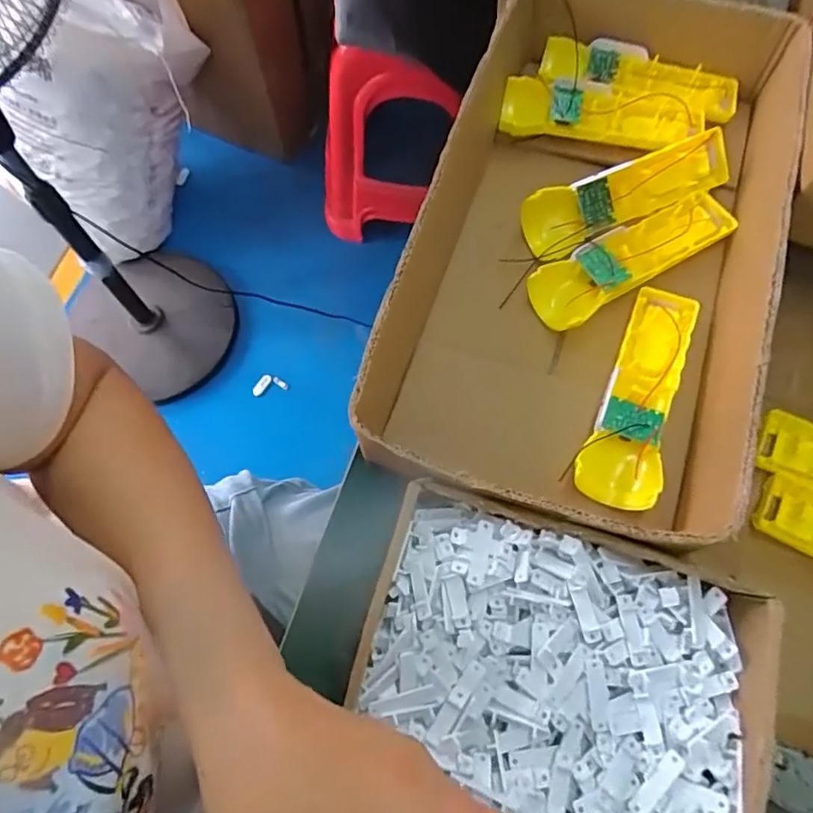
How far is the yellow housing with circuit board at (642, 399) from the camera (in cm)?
39.3
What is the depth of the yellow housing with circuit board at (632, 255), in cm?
43.4
